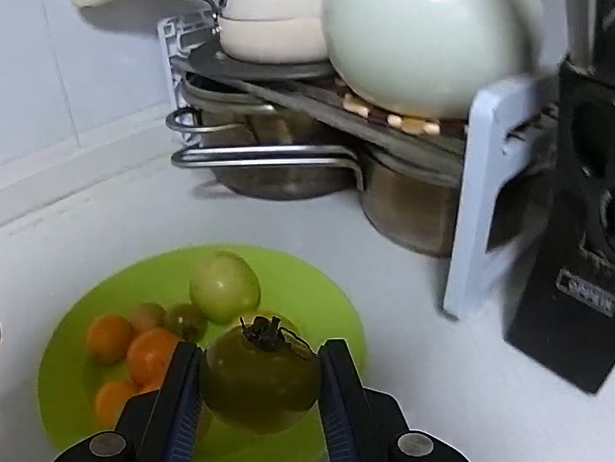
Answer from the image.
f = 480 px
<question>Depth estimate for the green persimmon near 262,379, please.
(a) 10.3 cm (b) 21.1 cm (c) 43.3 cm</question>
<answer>(a)</answer>
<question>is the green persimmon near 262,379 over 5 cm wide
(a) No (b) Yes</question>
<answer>(a)</answer>
